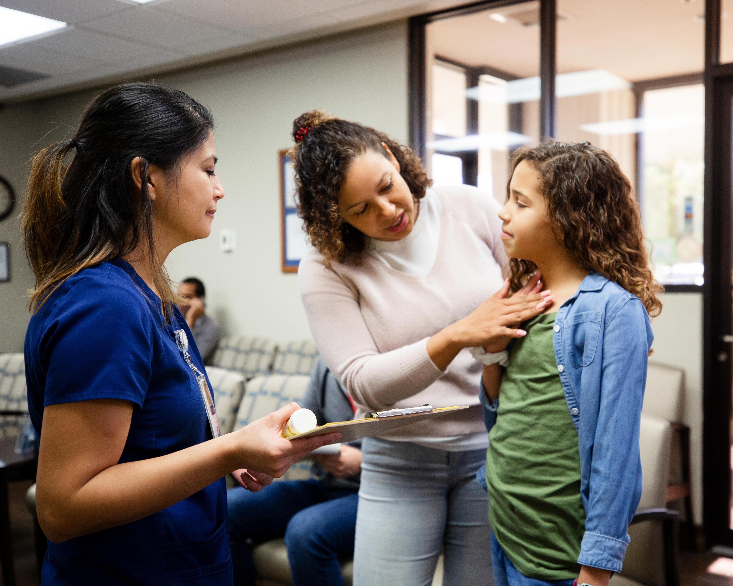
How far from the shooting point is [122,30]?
405cm

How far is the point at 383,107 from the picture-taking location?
13.9 ft

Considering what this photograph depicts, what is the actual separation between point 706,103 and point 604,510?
285 cm

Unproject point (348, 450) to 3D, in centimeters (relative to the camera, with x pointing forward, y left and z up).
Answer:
(212, 6, -52)

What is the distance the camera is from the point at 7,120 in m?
6.11

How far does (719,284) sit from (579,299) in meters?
2.50

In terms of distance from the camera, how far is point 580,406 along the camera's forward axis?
1.10 m

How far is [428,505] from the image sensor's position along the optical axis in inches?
53.9

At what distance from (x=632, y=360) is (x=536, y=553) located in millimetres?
389

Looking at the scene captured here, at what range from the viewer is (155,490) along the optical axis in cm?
85

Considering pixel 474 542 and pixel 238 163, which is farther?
pixel 238 163

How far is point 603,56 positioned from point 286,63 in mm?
2203

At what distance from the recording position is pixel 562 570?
1123 millimetres

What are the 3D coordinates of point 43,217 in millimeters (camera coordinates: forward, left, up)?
(962, 486, 114)

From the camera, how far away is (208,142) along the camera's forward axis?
1.06 metres

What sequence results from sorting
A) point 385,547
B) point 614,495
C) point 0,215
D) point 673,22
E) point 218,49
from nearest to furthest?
point 614,495 → point 385,547 → point 673,22 → point 218,49 → point 0,215

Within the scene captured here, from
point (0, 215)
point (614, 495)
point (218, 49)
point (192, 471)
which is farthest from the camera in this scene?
point (0, 215)

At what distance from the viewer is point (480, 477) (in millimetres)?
1342

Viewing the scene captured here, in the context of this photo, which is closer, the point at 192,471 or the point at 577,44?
the point at 192,471

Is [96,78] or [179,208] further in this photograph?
[96,78]

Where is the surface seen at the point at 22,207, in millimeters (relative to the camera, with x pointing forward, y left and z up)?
(1013, 544, 136)

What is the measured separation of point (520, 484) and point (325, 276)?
1.97 ft

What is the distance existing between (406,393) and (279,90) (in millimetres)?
3878
